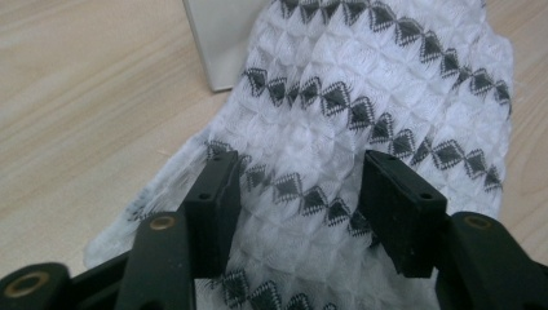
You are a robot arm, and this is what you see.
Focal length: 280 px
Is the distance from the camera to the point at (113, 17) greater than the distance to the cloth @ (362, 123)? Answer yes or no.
yes
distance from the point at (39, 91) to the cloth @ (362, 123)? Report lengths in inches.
5.1 inches
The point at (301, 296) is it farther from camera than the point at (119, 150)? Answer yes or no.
no
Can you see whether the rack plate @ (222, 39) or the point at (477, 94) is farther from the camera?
the rack plate @ (222, 39)
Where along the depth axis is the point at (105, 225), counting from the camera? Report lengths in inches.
4.1 inches
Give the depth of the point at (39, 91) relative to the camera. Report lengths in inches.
4.6 inches
